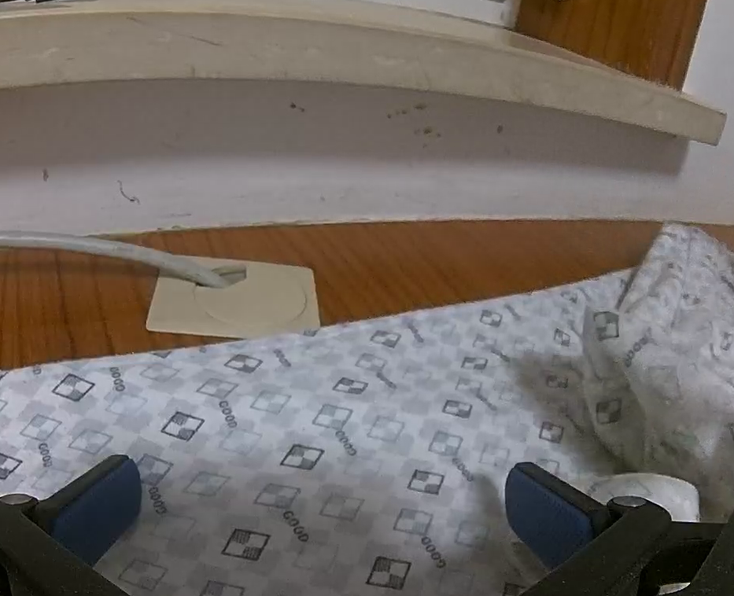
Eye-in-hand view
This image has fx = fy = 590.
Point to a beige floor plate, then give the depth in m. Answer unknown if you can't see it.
(230, 302), 0.23 meters

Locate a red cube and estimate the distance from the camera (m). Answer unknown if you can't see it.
unknown

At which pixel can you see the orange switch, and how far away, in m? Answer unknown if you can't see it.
unknown

